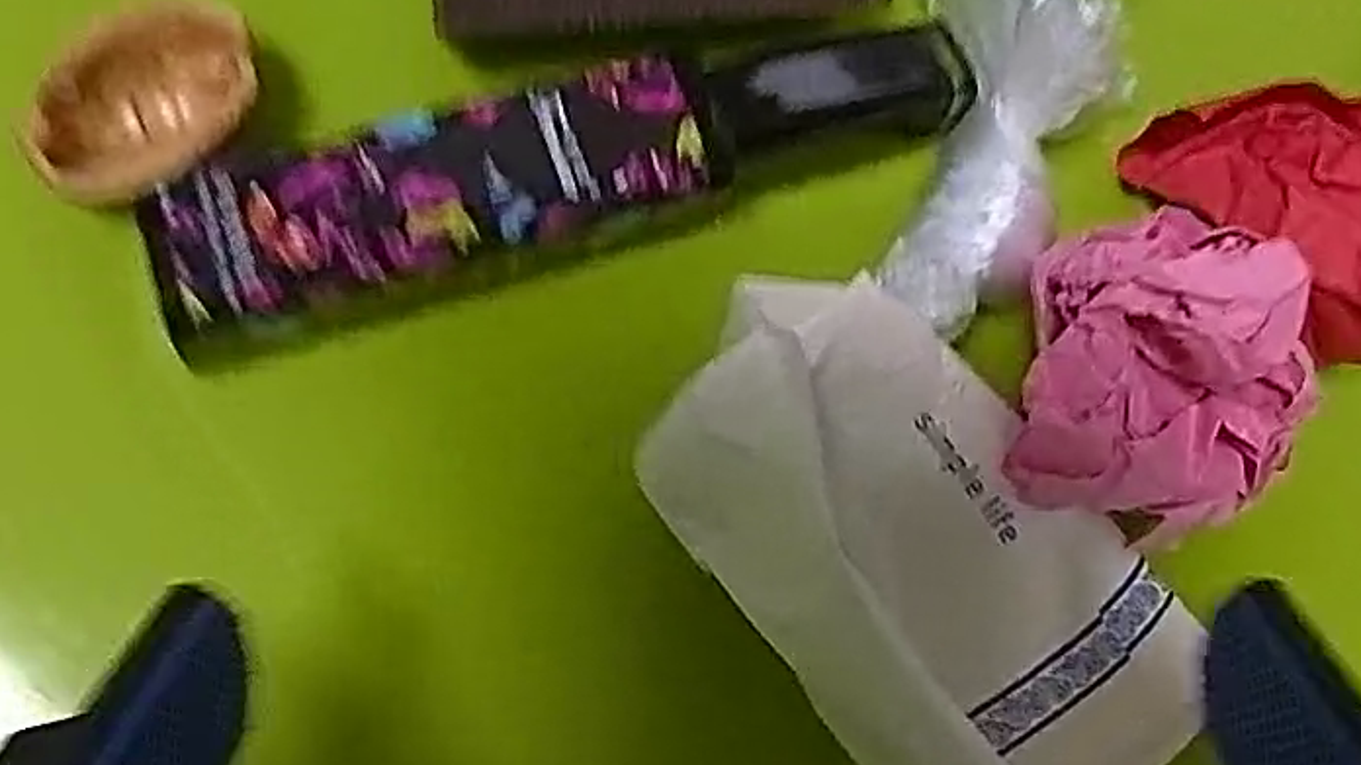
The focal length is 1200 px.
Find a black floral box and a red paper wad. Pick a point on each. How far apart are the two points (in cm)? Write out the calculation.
Black floral box: pixel (497, 194), depth ≈ 15.7 cm
Red paper wad: pixel (1320, 186), depth ≈ 17.9 cm
Offset across the image ≈ 12.7 cm
Depth offset = 17.9 - 15.7 = 2.2 cm
Total distance = sqrt(offset across the image^2 + depth offset^2) = sqrt(12.7^2 + 2.2^2) = 12.9 cm
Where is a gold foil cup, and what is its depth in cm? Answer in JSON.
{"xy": [141, 90], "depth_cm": 16.1}
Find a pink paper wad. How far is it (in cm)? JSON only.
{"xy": [1172, 386], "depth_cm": 16.6}
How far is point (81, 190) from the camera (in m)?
0.150
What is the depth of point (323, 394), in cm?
16.3
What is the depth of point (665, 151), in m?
0.165
